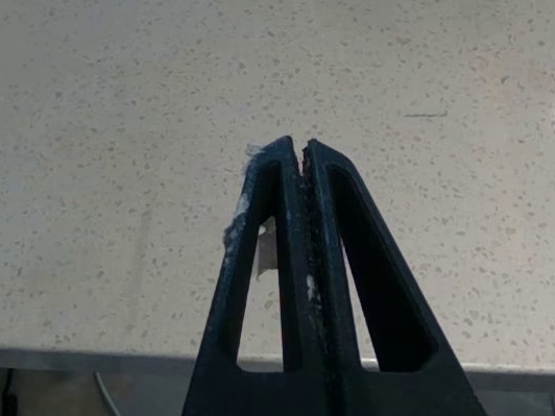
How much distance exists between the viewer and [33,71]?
0.415 meters

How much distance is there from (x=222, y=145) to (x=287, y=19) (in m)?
0.109

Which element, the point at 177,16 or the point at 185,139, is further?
the point at 177,16

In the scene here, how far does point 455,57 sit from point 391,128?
7.2 cm

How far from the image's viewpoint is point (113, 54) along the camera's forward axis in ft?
1.391

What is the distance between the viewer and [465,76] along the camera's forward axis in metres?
0.423

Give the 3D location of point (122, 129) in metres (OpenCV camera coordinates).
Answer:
(-0.093, -0.047, 0.396)

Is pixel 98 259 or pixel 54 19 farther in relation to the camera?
pixel 54 19

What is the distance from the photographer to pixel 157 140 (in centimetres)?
39.2

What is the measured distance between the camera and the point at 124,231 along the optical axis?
1.192 feet

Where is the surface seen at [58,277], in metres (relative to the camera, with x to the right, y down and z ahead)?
(-0.116, 0.037, 0.350)

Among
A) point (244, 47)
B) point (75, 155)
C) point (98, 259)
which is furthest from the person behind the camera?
point (244, 47)

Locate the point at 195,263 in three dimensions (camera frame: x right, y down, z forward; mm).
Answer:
(-44, 29, 356)

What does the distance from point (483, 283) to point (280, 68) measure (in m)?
0.177

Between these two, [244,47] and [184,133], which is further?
[244,47]

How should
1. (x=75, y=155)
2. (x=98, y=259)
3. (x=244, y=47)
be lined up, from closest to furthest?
(x=98, y=259) < (x=75, y=155) < (x=244, y=47)

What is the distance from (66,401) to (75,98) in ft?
2.916

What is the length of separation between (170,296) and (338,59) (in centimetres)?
18.6

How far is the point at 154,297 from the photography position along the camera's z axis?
0.345m

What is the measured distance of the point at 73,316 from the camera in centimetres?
34.0

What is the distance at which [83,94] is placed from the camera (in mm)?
408

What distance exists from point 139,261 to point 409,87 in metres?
0.196

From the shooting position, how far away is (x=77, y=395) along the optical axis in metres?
1.163
